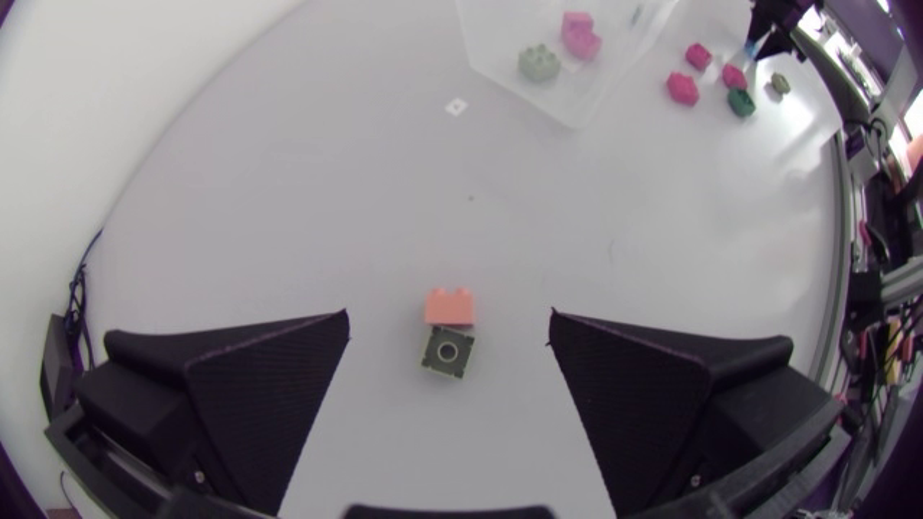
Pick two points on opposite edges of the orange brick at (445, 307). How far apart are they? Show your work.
Real span: about 3.1 cm
Opposite edges: (424, 307), (473, 307)
Span in the image = 473 - 424 = 49 px
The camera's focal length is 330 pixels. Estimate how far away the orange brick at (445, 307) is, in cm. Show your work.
Depth = focal length * real span / span in the image = 330 * 3.1 / 49 = 20.9 cm
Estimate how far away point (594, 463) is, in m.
0.18
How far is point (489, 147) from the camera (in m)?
0.28
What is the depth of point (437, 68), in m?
0.32
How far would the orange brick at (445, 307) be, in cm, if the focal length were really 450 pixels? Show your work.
Depth = focal length * real span / span in the image = 450 * 3.1 / 49 = 28.5 cm
